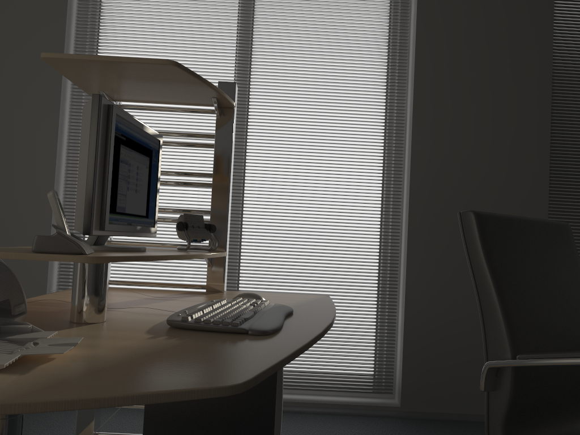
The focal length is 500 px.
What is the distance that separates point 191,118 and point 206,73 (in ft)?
1.09

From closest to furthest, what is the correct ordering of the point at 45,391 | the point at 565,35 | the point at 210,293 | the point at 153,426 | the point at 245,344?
the point at 45,391
the point at 245,344
the point at 153,426
the point at 210,293
the point at 565,35

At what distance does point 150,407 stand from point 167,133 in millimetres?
1029

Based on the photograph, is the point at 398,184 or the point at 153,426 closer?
the point at 153,426

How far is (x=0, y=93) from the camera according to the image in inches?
112

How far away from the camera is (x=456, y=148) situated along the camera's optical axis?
2.87m

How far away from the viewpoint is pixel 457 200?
2.86m

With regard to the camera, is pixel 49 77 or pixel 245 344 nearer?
pixel 245 344

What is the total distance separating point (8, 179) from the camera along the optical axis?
2.82 m

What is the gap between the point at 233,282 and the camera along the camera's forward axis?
9.49 feet

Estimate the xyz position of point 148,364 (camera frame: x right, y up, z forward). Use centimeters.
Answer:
(-23, -24, 83)

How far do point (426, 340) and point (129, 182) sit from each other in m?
1.97

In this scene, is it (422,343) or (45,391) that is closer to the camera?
(45,391)

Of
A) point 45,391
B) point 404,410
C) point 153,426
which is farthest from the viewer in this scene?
point 404,410

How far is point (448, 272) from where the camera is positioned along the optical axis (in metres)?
2.84

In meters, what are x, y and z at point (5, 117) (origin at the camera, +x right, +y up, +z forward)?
(-1.60, 0.56, 2.83)

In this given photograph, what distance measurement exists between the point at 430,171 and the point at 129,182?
73.4 inches

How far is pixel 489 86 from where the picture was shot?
2.89 metres

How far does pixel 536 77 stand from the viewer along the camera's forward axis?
290 cm

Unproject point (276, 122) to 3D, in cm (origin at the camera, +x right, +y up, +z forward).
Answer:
(-8, 58, 305)

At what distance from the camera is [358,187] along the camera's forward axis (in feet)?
9.96

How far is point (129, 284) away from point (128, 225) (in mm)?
536

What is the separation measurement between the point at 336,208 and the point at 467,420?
4.53 feet
